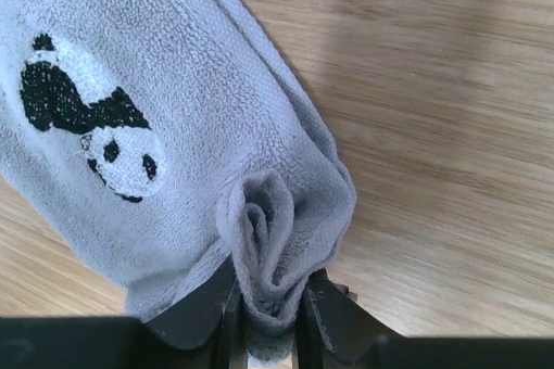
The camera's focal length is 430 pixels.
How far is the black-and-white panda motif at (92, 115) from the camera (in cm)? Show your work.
Physical size ~ 6.3 cm
Edge pixels: (27, 62), (161, 171)
Size in the image = sqrt((161 - 27)**2 + (171 - 62)**2) = 173 px
Distance = focal length * physical size / size in the image = 430 * 6.3 / 173 = 15.7 cm
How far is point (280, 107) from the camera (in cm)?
12.4
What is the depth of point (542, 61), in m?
0.097
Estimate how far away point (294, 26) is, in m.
0.119
